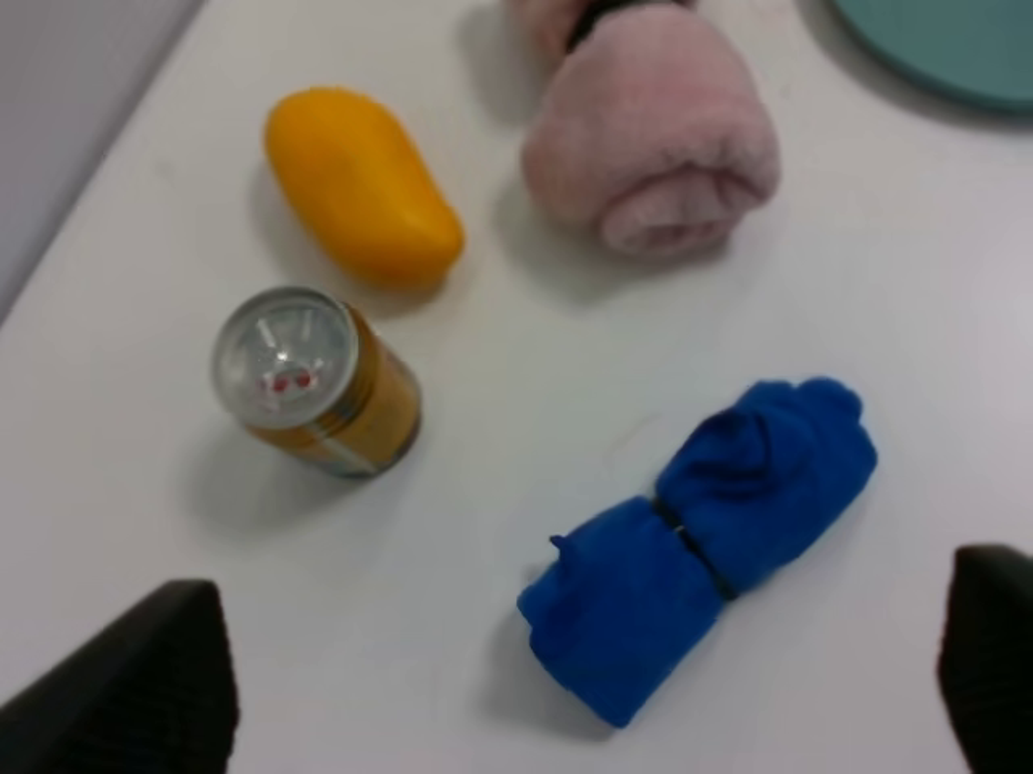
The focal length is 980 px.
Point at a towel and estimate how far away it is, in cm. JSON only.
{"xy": [654, 145], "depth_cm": 41.7}
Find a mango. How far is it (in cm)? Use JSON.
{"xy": [363, 184], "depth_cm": 48.2}
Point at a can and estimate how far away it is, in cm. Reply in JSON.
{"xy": [315, 386], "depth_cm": 40.5}
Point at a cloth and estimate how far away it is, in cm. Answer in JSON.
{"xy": [702, 540], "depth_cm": 39.5}
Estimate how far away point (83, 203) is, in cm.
59.2
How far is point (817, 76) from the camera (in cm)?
50.4
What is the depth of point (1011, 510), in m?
0.423
